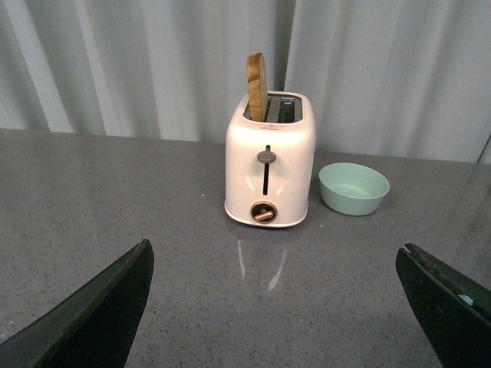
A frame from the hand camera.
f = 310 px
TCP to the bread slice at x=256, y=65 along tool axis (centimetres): 38.2
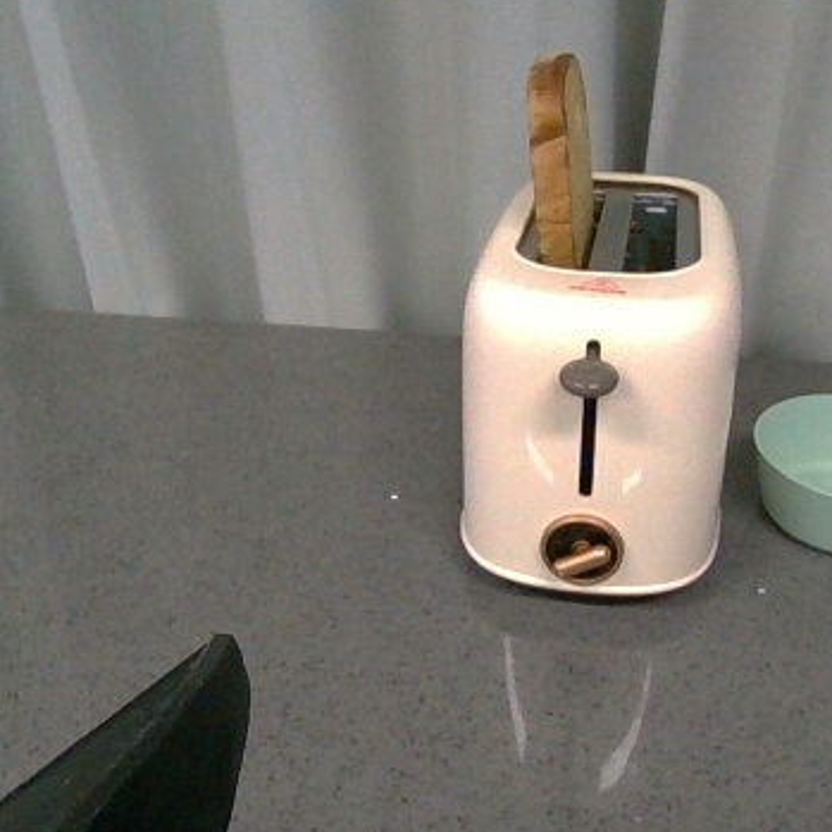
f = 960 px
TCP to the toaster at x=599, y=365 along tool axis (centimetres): 27.9
